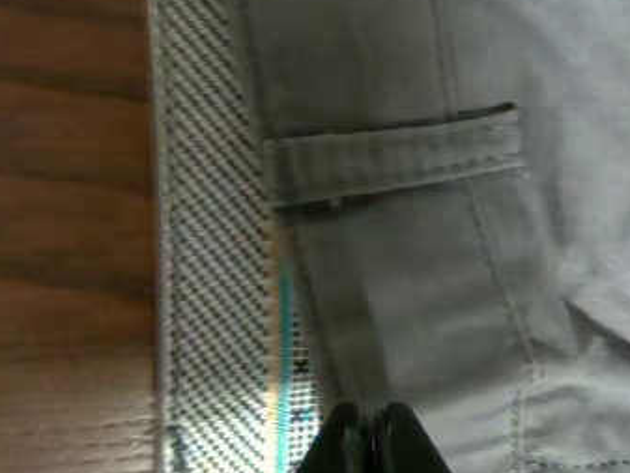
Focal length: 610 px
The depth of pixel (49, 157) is 10.3 cm.
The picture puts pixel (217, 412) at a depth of 11.5 cm.
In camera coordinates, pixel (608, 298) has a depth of 12.6 cm.
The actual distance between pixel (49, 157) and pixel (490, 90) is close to 7.8 cm.
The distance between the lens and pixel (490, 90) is 11.2 cm.
